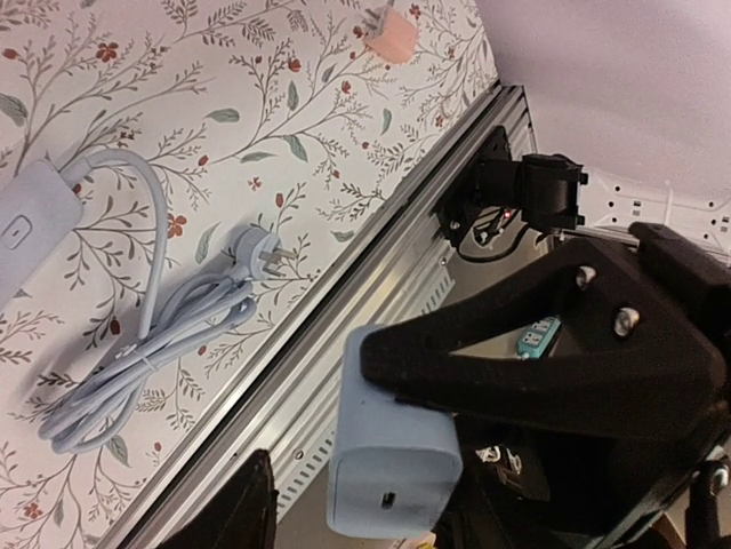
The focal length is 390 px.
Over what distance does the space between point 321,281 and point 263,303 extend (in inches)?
2.45

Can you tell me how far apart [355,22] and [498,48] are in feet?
1.07

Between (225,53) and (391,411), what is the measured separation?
259 millimetres

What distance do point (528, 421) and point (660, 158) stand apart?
67.2 centimetres

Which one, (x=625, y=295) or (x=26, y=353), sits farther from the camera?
(x=26, y=353)

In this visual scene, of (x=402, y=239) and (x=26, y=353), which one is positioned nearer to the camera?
(x=26, y=353)

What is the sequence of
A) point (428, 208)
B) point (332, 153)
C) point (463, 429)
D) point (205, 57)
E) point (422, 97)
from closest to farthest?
1. point (463, 429)
2. point (205, 57)
3. point (332, 153)
4. point (422, 97)
5. point (428, 208)

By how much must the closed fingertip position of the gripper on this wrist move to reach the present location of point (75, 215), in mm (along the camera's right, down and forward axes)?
(-154, -81, 76)

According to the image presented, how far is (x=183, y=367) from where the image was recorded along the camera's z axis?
10.25 inches

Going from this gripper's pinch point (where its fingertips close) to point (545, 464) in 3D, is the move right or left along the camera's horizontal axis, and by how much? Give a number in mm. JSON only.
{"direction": "right", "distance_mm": 58}

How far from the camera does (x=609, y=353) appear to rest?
67 mm

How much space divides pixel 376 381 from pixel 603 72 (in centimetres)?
60.1

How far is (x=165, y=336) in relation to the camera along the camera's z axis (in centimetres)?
21.4

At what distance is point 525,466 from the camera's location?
114 millimetres

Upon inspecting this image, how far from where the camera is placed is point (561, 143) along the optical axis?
61.2 cm

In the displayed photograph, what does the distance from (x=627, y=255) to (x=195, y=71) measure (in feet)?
0.85

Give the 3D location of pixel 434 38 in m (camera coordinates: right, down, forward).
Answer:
(0.081, -0.261, 0.384)

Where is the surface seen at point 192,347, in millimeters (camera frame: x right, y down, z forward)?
(-108, 49, 229)

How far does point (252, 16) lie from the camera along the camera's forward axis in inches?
9.37

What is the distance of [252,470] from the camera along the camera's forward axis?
0.08 m

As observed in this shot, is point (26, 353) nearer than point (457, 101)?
Yes

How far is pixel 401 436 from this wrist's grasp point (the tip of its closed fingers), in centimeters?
3.0

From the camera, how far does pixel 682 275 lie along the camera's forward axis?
0.250 ft

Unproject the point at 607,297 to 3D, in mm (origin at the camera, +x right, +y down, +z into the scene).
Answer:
(59, 7, 82)

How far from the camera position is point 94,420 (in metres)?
0.17

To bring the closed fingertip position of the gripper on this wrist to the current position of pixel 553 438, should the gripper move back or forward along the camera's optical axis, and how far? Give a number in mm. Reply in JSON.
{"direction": "forward", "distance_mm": 19}

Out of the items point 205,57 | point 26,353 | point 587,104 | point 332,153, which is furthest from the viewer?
point 587,104
